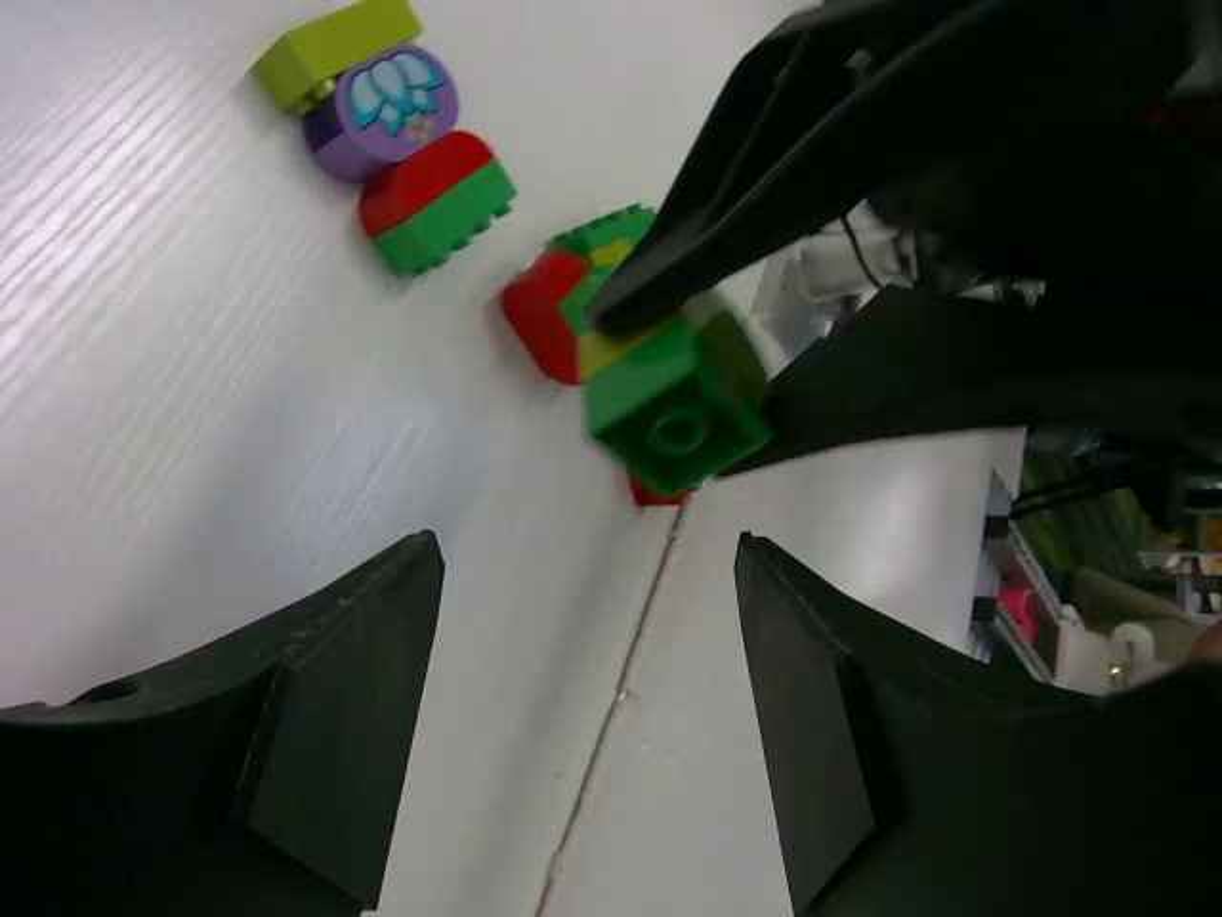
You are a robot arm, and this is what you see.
Operator: If the small green brick at pixel (663, 409) had been mistakenly moved to exactly where the lego at pixel (392, 104) is, which way would it need to go back in the image, right or left?
A. left
B. right
Robot: B.
Operator: Suppose the planner flips the frame vertically. Which side, right or left, holds the lego at pixel (392, 104)?
A. left
B. right
Robot: A.
Operator: With y growing downward, would a filter keeping objects whose y is smaller than the y of the small green brick at pixel (663, 409) keep the lego at pixel (392, 104)?
A. no
B. yes
Robot: B.
Operator: Pulled directly away from the camera, would the lego at pixel (392, 104) lead the way ahead of the small green brick at pixel (663, 409)?
A. yes
B. no
Robot: A.
